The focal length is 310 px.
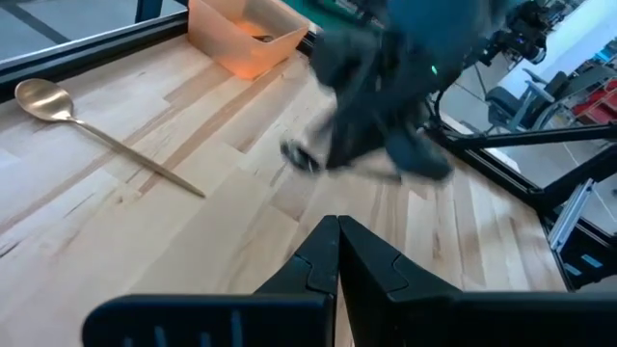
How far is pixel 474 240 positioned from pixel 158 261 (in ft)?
1.43

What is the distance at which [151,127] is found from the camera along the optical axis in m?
0.32

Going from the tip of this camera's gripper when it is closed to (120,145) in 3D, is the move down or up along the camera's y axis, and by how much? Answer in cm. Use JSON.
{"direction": "up", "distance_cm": 4.8}

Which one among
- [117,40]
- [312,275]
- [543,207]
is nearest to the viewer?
[312,275]

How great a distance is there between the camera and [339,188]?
402 mm

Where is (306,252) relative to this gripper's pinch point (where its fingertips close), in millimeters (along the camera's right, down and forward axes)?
(-11, -1, -34)

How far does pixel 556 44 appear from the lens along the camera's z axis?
423.5 centimetres

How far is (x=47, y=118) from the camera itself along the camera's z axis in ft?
0.87

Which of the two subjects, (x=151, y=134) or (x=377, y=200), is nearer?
(x=151, y=134)

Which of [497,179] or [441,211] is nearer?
[441,211]

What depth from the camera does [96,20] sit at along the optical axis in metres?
1.76

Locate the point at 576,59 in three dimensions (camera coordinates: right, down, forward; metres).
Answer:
(3.629, -1.592, 4.207)

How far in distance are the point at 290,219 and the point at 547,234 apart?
560mm

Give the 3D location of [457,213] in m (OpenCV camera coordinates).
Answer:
(0.235, 0.060, 0.498)

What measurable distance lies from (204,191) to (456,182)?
1.488ft

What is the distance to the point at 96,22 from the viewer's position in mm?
1749

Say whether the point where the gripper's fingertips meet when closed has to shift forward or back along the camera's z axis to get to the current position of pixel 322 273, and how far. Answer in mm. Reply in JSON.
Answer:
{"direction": "back", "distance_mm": 45}

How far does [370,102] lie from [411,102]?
0.104 feet

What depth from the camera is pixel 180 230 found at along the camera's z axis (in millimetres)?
265

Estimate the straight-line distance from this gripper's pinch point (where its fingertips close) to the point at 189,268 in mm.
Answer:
184

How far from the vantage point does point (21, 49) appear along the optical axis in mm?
1384

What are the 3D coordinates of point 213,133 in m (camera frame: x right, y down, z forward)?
(-0.111, -0.049, 0.358)

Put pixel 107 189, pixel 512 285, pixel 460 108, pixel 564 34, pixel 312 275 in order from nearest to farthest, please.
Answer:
pixel 312 275 < pixel 107 189 < pixel 512 285 < pixel 460 108 < pixel 564 34

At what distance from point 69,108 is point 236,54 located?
21.4 centimetres

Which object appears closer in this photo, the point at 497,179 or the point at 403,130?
the point at 403,130

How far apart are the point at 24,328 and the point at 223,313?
0.23 meters

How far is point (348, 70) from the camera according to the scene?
0.23 m
